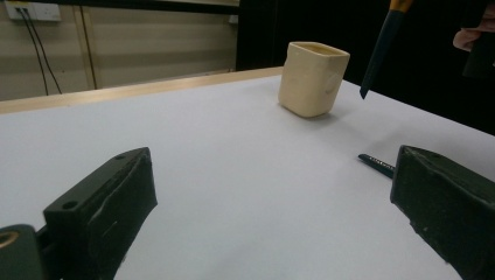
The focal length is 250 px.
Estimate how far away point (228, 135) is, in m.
0.348
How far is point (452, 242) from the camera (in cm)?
6.7
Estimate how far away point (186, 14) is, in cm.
150.5
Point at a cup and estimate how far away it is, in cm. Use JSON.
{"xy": [315, 67], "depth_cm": 38.1}
